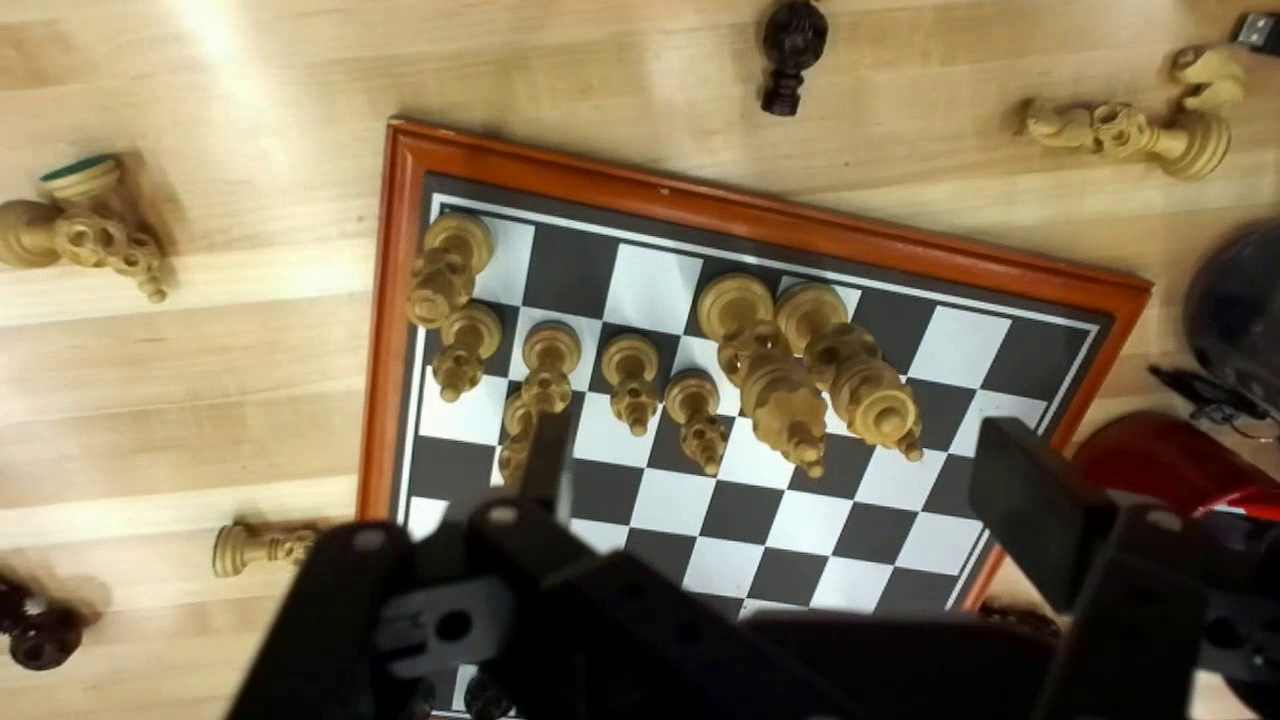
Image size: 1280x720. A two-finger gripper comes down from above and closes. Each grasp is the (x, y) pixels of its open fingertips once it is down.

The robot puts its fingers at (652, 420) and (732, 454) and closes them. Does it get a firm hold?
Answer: Yes

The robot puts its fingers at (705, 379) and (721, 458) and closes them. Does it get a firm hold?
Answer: No

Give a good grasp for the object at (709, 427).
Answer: [[677, 453], [723, 403]]

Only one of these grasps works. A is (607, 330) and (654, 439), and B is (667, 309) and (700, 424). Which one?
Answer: A

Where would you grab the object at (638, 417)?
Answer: [[579, 415], [689, 369]]

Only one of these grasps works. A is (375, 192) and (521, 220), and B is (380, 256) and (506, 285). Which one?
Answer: B

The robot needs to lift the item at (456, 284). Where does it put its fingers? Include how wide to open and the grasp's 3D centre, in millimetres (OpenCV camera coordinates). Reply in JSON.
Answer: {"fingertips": [[350, 255], [532, 298]], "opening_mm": 71, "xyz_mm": [-78, -33, 290]}

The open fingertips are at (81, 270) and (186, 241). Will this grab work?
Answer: Yes

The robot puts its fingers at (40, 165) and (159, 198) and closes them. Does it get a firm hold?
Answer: Yes

